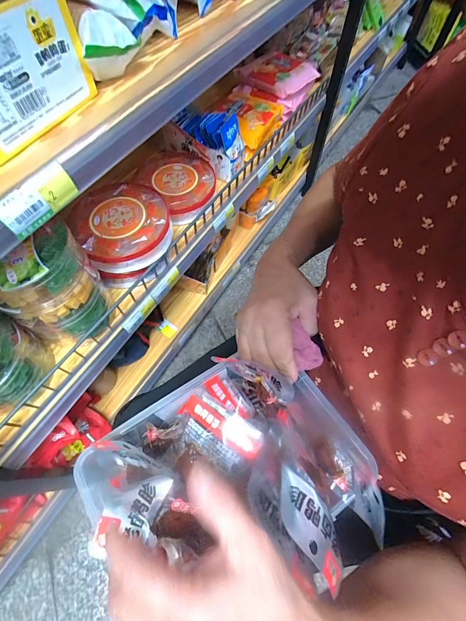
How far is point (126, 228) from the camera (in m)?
0.539
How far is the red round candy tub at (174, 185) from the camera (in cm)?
67.8
